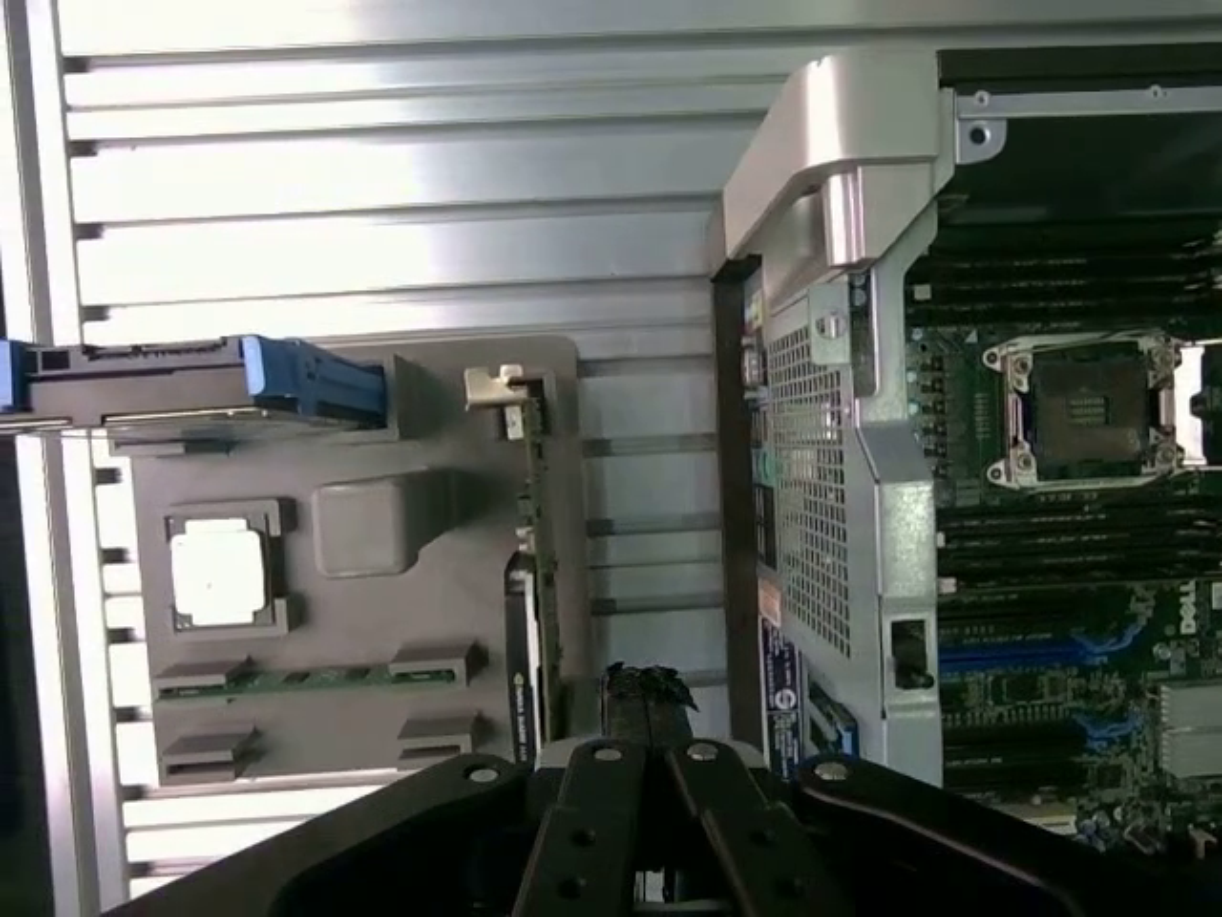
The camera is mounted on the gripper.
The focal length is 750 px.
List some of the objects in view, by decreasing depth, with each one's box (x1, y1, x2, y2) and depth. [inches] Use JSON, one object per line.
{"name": "green computer motherboard", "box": [907, 220, 1222, 852], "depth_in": 14.1}
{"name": "silver computer case", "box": [710, 48, 1222, 783], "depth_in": 8.3}

